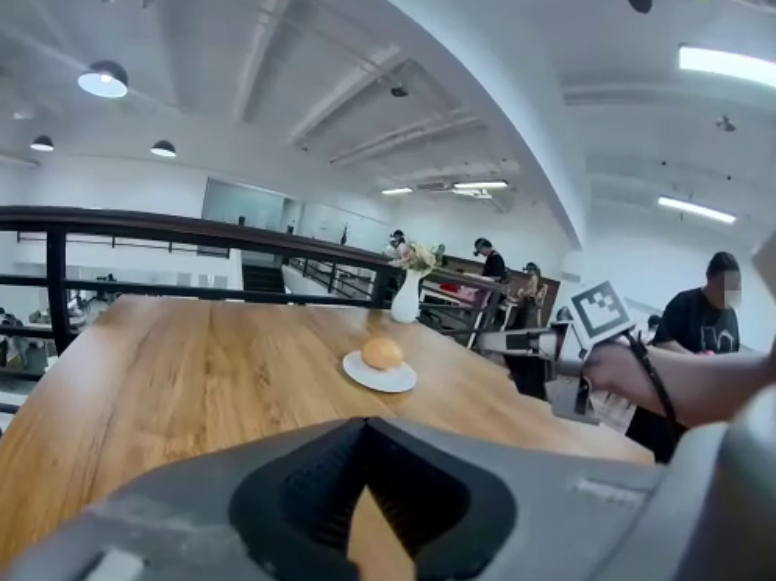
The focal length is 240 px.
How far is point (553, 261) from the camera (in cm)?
371.3
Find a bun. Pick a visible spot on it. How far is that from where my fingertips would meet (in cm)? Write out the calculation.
Where the fingertips would meet: at (373, 405), depth ~ 11.0 cm
Bun: at (384, 355), depth ~ 45.3 cm
Forward = object depth - fingertip depth = 45.3 - 11.0 = 34.3 cm
Right of the fingertips ~ 4.6 cm
Down from the fingertips ~ 6.2 cm
Straight-line distance = sqrt(forward**2 + right**2 + down**2) = sqrt(34.3**2 + 4.6**2 + 6.2**2) = 35.2 cm
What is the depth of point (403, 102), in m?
3.126
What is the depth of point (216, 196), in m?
5.006
